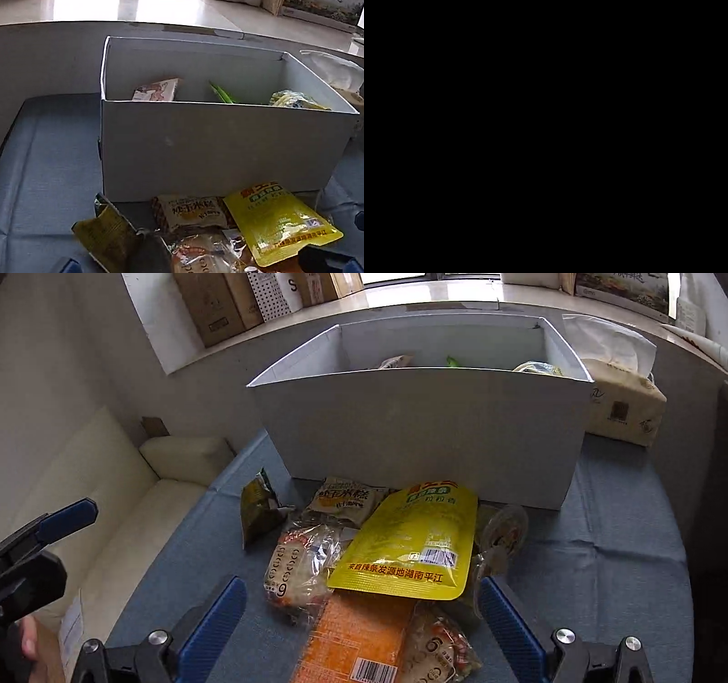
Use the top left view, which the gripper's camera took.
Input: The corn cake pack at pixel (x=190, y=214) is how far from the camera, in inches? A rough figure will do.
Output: 12 in
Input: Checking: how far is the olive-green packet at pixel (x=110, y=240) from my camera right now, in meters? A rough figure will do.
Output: 0.26 m
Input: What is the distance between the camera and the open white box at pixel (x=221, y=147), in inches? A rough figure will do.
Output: 12 in
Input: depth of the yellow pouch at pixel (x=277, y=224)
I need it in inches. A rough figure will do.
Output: 12 in
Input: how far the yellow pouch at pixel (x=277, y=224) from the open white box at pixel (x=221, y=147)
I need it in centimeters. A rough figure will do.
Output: 9 cm
